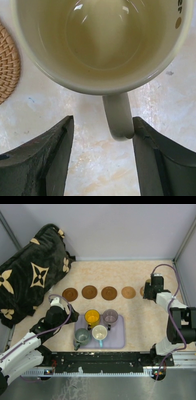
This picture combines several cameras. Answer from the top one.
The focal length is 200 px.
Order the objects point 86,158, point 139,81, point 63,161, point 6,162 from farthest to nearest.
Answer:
point 86,158, point 63,161, point 139,81, point 6,162

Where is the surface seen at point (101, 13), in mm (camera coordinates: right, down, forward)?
(3, -69, 157)

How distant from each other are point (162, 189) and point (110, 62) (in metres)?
0.113

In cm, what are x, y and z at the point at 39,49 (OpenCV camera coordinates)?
(-2.8, -2.3, 9.5)

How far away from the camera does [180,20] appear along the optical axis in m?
0.085

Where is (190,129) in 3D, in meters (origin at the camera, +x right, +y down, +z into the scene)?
(0.095, 0.032, 0.196)

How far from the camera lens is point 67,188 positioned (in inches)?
8.43

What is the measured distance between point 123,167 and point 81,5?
0.161 metres

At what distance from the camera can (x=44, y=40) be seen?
109mm

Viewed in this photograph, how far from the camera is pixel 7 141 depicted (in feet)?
0.678

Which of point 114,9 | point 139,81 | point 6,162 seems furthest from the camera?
point 114,9

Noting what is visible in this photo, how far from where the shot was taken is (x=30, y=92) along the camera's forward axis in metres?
0.196

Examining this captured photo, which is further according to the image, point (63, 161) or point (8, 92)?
point (8, 92)

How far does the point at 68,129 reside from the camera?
0.430 ft

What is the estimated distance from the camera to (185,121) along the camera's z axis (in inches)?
7.66

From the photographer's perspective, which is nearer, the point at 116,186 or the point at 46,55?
the point at 46,55

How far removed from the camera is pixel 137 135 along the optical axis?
0.121 meters

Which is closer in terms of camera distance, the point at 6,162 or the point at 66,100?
the point at 6,162

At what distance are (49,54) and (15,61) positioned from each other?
9.6 cm

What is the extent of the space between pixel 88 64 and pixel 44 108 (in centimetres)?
6.8

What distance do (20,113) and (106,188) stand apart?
0.120m

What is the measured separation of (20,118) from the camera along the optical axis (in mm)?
201
